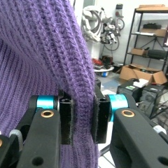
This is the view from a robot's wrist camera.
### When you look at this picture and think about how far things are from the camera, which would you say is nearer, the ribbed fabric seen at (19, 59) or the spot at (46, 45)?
spot at (46, 45)

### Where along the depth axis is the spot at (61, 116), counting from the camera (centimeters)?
8.3

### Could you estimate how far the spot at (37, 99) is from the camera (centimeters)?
8.4

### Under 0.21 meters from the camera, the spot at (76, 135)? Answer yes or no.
yes

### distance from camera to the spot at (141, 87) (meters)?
1.679

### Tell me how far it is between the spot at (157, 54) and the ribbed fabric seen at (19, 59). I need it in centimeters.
305.9

